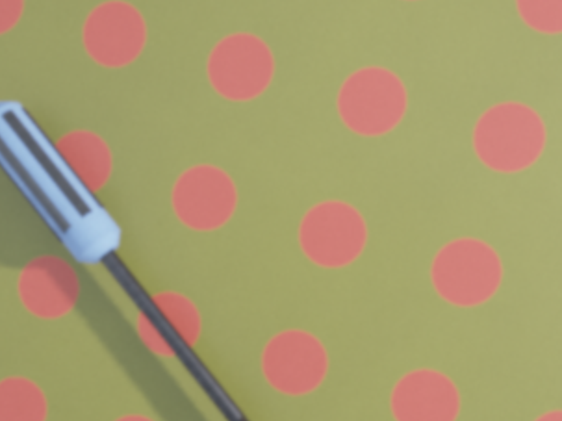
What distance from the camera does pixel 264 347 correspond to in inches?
7.90

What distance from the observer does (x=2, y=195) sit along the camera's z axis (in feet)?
0.679

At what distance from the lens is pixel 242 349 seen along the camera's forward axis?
20.1cm

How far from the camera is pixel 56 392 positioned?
0.204m

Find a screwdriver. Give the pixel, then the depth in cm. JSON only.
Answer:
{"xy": [89, 232], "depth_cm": 19.1}

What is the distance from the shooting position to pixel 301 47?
20.3 centimetres

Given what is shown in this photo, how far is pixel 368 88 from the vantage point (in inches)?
7.93
